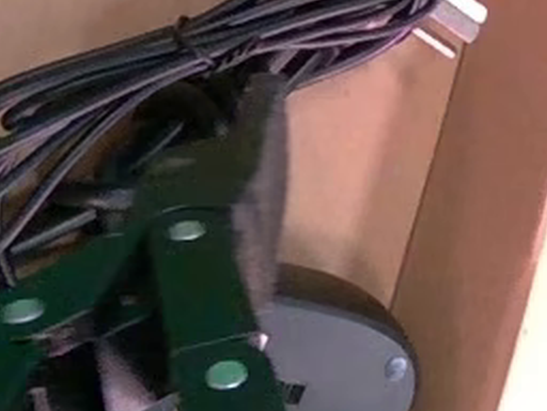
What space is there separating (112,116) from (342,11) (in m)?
0.068

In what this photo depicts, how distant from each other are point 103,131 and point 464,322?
136mm

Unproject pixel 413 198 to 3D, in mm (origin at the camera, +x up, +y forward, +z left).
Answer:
(3, 328, -50)

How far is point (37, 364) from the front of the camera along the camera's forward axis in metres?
0.102

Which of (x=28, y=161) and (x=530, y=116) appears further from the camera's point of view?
(x=530, y=116)

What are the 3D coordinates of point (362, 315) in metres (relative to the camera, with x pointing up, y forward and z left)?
(-0.031, 0.270, -0.026)

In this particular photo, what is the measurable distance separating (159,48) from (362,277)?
12.7cm

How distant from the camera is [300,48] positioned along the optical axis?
0.258 metres

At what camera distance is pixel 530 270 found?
29.2 cm

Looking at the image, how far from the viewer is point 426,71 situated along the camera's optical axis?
1.049ft

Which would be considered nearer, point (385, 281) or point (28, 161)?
point (28, 161)

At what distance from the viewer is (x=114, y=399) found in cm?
11.4

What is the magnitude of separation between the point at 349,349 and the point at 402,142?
0.278 feet

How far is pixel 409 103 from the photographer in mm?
319

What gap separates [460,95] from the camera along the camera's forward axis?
32.2cm

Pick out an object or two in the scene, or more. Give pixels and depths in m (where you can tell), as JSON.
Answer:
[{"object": "mouse", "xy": [323, 375], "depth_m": 0.267}, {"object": "coiled power cord", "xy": [184, 71]}]

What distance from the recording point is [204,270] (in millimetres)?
111
